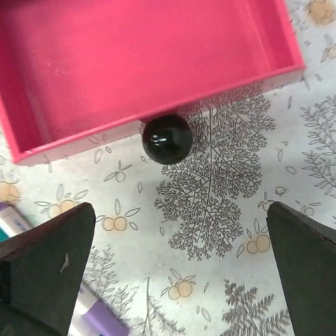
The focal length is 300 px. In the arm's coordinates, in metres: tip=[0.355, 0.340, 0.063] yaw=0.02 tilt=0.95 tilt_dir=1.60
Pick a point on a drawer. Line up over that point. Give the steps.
Drawer: pixel (121, 63)
Spot straight below the gripper: (182, 204)
Gap right in the picture: about -0.040 m
Gap up in the picture: about 0.095 m
Picture right, in the arm's axes = (cos(yaw), sin(yaw)) = (cos(0.02), sin(0.02)) = (1.000, 0.020)
Picture up, in the arm's axes = (-sin(yaw), cos(yaw)) = (-0.020, 1.000)
Move = gap right * picture right + gap up * picture up = -0.040 * (1.000, 0.020) + 0.095 * (-0.020, 1.000) = (-0.042, 0.094) m
Target = tip + move = (0.355, 0.340) + (-0.042, 0.094) = (0.313, 0.434) m
Length of the move = sqrt((-0.042)^2 + 0.094^2) = 0.103 m
Lined up before the move (within 0.02 m)? 0.103 >= 0.02, so no
